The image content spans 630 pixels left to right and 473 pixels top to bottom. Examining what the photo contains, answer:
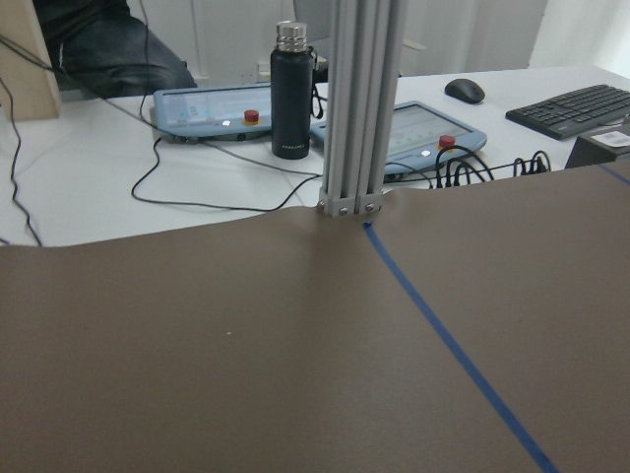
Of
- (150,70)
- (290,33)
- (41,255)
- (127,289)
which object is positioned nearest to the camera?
(127,289)

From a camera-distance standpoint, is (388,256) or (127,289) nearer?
(127,289)

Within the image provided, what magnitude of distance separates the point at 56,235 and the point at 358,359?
0.487 metres

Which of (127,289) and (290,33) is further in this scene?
(290,33)

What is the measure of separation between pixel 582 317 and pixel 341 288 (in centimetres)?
21.7

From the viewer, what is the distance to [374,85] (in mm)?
426

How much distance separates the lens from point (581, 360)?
0.368 meters

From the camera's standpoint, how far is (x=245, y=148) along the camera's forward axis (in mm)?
861

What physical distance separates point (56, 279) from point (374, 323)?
286 mm

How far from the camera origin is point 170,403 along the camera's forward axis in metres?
0.318

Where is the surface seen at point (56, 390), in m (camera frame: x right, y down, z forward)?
(-0.183, 0.108, 0.322)

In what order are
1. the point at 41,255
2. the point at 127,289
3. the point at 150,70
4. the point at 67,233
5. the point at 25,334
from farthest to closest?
the point at 150,70 → the point at 67,233 → the point at 41,255 → the point at 127,289 → the point at 25,334

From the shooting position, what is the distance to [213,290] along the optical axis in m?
0.411

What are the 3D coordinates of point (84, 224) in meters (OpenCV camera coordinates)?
(-0.331, -0.020, 0.654)

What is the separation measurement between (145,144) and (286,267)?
0.550m

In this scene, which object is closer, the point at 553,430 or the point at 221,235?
the point at 553,430

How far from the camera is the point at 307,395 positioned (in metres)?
0.329

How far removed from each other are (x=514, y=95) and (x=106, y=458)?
1.229 m

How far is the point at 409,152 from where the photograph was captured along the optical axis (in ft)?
2.690

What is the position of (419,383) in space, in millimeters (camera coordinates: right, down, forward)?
(79, 109, 343)

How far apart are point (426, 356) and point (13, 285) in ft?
1.183

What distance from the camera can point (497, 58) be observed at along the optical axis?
221.8 cm

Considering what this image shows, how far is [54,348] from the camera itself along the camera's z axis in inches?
13.82
